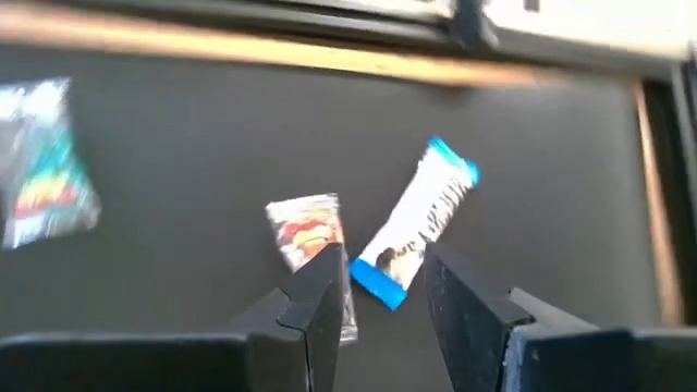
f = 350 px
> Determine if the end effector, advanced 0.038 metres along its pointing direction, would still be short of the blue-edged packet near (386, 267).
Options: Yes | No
Yes
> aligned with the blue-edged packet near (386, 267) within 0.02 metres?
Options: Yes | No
No
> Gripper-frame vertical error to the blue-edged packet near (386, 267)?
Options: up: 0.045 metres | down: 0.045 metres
down: 0.045 metres
